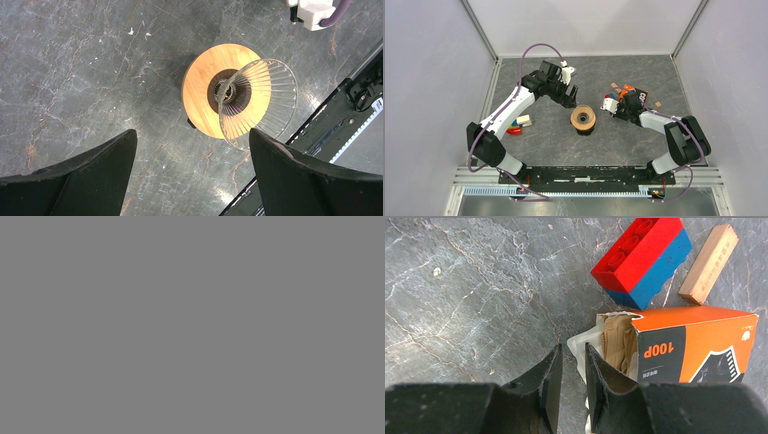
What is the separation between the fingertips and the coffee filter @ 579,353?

0.4 inches

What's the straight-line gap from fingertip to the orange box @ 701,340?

3.7 inches

